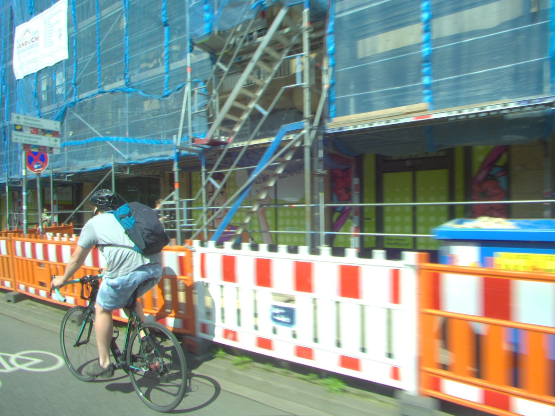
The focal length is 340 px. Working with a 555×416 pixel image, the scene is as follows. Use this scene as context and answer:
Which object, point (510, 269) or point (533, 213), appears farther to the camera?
point (533, 213)

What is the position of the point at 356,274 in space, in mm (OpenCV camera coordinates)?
(1724, 1384, 7352)

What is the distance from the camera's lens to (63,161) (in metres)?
10.5

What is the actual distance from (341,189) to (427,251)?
91.4 inches

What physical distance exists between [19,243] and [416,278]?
23.7 feet

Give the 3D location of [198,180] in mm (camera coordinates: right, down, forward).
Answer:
(-2454, -811, 10627)

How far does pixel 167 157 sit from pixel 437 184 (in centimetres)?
619

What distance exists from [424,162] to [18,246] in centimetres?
795

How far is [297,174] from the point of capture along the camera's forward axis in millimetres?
8665

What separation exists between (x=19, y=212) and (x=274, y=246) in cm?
1205

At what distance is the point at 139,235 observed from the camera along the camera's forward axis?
2.58 meters

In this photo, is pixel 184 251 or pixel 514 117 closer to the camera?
pixel 184 251

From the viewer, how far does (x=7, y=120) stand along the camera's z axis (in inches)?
496

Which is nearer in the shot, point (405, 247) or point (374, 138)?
point (374, 138)

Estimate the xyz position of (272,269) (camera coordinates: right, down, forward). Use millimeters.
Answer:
(-124, 1419, 8180)

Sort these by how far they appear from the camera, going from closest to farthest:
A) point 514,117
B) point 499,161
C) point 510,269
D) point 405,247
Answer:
1. point 510,269
2. point 514,117
3. point 499,161
4. point 405,247

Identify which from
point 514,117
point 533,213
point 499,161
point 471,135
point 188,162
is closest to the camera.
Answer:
point 514,117

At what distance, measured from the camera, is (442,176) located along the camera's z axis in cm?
746

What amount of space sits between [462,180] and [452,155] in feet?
2.07

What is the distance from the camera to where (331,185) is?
8.13 metres

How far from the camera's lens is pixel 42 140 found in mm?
6894

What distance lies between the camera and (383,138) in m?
5.44

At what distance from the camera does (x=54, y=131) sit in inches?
277
